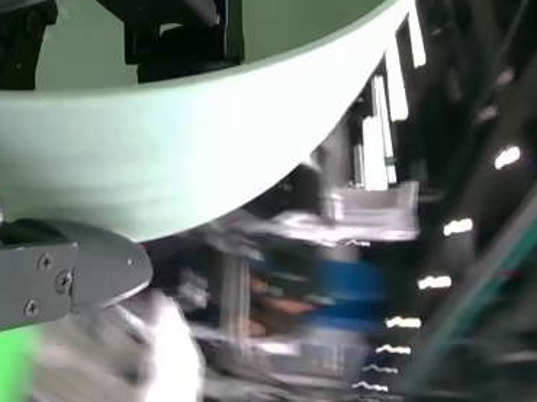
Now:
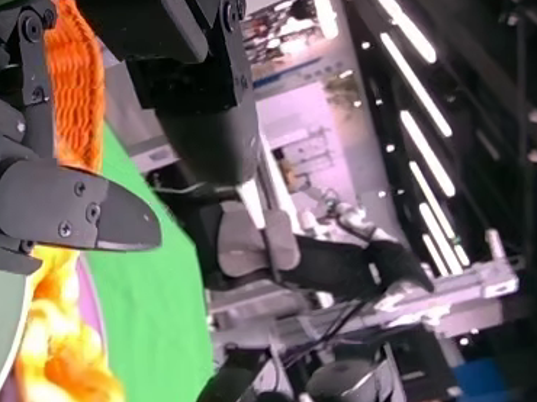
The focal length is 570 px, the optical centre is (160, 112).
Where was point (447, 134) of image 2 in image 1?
[421, 63]
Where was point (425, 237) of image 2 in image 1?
[359, 148]
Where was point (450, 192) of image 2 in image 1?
[402, 115]
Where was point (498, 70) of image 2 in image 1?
[493, 19]
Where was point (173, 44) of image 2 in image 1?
moved
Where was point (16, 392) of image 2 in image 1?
out of view
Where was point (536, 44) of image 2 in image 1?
out of view
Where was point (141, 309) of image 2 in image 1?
out of view
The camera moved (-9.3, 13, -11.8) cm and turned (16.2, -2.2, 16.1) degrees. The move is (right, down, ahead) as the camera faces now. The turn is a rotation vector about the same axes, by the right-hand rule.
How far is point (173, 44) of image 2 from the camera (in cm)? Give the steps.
In image 1: it moved, so can't triangulate
Depth by eye ≈ 12.0 cm
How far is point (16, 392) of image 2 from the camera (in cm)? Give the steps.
In image 1: out of view, so can't triangulate
Depth by eye ≈ 32.3 cm
